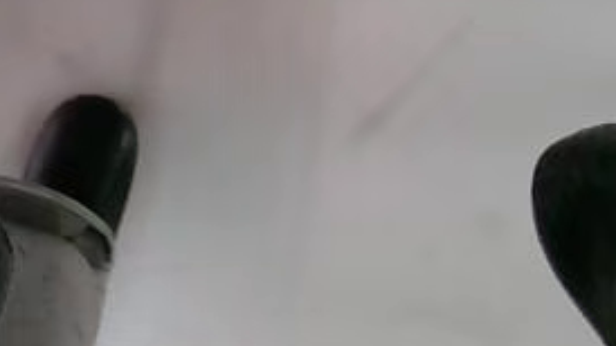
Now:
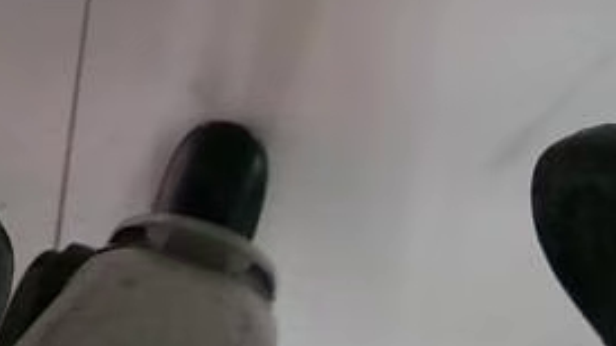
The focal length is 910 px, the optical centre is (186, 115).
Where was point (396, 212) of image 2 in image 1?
[264, 184]
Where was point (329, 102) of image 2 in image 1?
[197, 76]
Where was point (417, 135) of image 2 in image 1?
[283, 109]
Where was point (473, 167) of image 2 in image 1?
[337, 139]
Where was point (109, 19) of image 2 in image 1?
out of view
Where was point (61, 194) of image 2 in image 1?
out of view
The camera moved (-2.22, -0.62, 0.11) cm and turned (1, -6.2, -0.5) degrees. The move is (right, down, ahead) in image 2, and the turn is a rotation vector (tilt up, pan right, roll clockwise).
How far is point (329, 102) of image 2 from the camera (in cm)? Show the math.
Match in image 1: (197, 76)
Lens distortion: small
Corrected for the turn = (197, 76) rotated by (-1, 6.2, 0.5) degrees = (296, 92)
Disparity in x = 296 - 329 = -33 px
Pixels from centre = 296 - 186 = 110 px
Depth = (focal length * move right - pixels from centre * move ahead) / disparity = (910 * (-2.22) - 110 * 0.11) / (-33) = (-2020.2 - 12.1) / (-33) = -2032.3 / (-33) = 61.6 cm
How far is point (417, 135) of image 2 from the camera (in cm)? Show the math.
Match in image 1: (283, 109)
Lens distortion: small
Corrected for the turn = (283, 109) rotated by (-1, 6.2, 0.5) degrees = (384, 126)
Disparity in x = 384 - 417 = -33 px
Pixels from centre = 384 - 186 = 198 px
Depth = (focal length * move right - pixels from centre * move ahead) / disparity = (910 * (-2.22) - 198 * 0.11) / (-33) = (-2020.2 - 21.78) / (-33) = -2041.98 / (-33) = 61.9 cm
